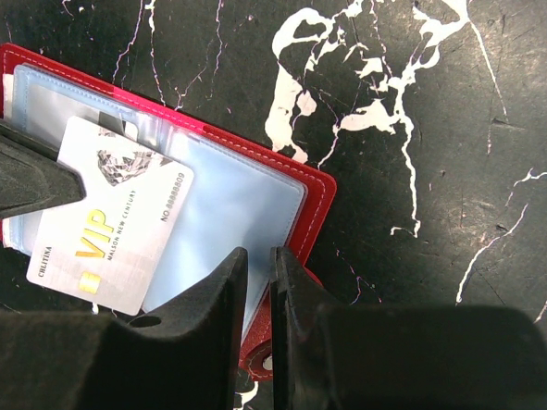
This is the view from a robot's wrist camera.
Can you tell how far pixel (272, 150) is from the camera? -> Roughly 14.3 cm.
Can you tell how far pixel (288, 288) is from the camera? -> Roughly 9.5 cm.
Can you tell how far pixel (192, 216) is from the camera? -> Roughly 15.5 cm.
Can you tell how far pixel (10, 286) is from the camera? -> Roughly 22.3 cm.
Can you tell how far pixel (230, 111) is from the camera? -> Roughly 14.3 cm.
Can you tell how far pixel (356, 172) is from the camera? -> Roughly 13.6 cm.
